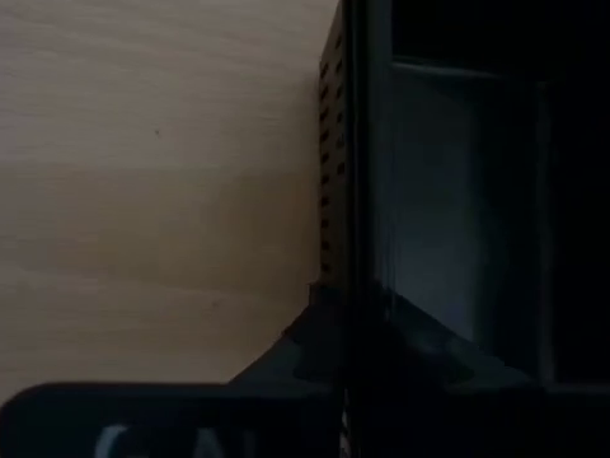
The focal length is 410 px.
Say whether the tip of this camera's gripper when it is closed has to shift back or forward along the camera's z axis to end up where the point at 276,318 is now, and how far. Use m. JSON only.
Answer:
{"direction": "forward", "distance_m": 0.023}

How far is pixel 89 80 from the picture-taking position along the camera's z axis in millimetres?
113

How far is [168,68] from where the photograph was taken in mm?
121

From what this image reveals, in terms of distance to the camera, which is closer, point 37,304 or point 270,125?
point 37,304

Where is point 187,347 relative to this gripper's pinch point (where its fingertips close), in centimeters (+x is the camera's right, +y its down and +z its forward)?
(-4.9, 1.4, 1.2)

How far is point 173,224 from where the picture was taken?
12.1cm

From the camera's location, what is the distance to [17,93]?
0.348 feet

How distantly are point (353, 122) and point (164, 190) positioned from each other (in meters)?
0.059

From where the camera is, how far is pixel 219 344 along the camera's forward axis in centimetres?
12.5

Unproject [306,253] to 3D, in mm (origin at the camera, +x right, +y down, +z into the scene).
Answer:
(1, 8, 137)

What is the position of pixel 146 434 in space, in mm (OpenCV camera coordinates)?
(-13, 17, 35)

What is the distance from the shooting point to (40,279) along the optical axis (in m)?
0.107

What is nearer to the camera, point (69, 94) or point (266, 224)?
point (69, 94)

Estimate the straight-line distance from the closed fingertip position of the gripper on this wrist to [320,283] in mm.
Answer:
27

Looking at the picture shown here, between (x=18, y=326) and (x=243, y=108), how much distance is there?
0.279 feet

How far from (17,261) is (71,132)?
0.116ft

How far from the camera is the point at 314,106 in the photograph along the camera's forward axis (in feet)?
0.462

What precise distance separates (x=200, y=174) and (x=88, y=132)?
0.101 ft

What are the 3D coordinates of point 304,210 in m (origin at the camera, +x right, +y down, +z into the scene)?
(0.000, -0.006, 0.138)

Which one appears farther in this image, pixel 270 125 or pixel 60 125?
pixel 270 125

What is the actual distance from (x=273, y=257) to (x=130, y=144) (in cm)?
5.3

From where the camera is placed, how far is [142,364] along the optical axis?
11.6 cm

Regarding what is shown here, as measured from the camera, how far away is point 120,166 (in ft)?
0.377
